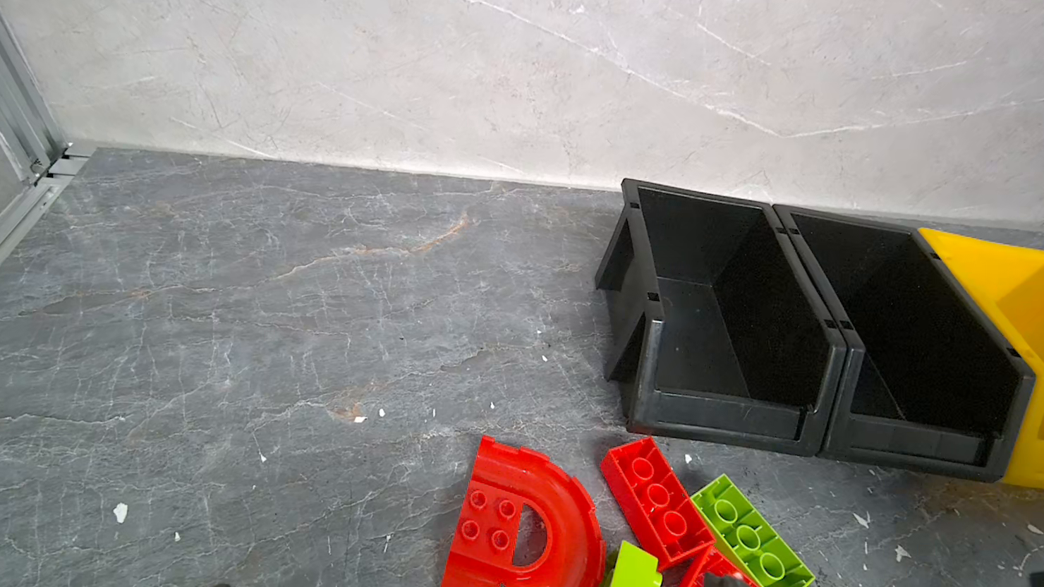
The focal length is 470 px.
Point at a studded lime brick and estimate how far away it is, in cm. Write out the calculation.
Position in the image: (753, 547)
Edge pixels: (730, 560), (769, 525)
Span in the image = √((769 − 730)² + (560 − 525)²) = 52 px
Physical span ≈ 3.1 cm
Depth = focal length × physical span / span in the image = 470 × 3.1 / 52 = 28.0 cm
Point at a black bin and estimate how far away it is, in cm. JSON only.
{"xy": [725, 362], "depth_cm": 36.8}
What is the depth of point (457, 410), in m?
0.31
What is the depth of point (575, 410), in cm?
32.6
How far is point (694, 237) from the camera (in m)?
0.39
